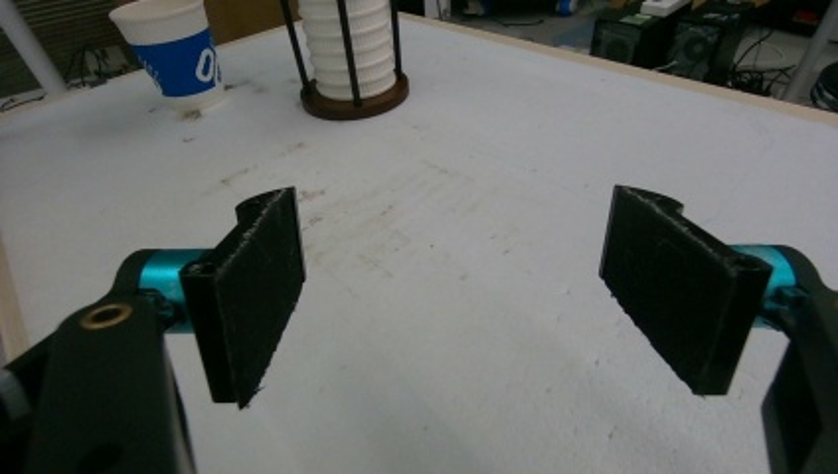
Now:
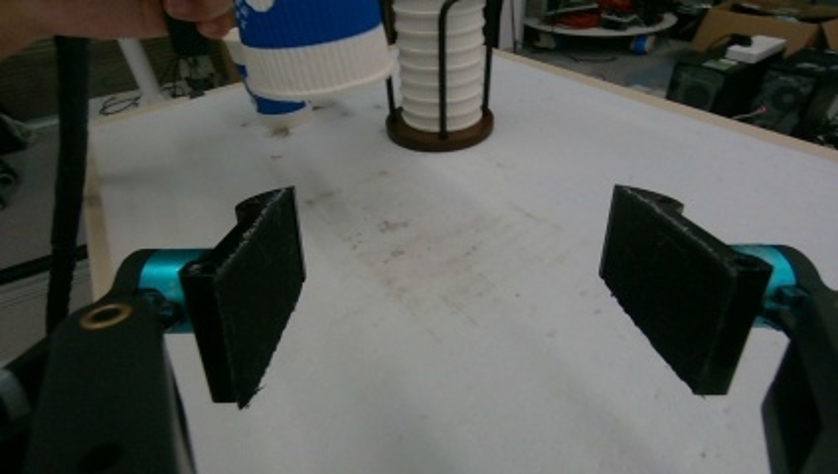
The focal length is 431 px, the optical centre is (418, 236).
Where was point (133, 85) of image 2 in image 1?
[34, 84]
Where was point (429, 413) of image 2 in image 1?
[349, 363]
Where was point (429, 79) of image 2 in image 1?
[335, 46]
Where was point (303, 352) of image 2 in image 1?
hidden
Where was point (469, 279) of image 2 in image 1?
[385, 236]
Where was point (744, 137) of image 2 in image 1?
[641, 80]
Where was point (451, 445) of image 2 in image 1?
[370, 388]
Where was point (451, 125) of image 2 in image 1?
[364, 91]
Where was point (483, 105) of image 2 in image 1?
[396, 70]
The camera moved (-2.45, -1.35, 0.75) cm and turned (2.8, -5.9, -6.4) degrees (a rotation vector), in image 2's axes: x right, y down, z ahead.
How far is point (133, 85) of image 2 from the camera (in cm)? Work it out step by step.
Same point in image 1: (34, 84)
Lens distortion: small
Without the rotation = (34, 84) rotated by (-2.8, 5.9, 6.4) degrees = (128, 83)
Parallax in x = 128 − 133 = -5 px, too small to triangulate
Depth ≈ 216.4 cm
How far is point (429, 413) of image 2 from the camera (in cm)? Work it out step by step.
Same point in image 1: (349, 363)
Lens distortion: small
Without the rotation = (349, 363) rotated by (-2.8, 5.9, 6.4) degrees = (378, 378)
Parallax in x = 378 − 429 = -51 px
Pixels from centre = 378 − 418 = -40 px
Depth = (focal length × move right − pixels from centre × move ahead) / parallax = (431 × (-2.45) − (-40) × 0.75) / (-51) = (-1055.95 − (-30)) / (-51) = -1025.95 / (-51) = 20.1 cm
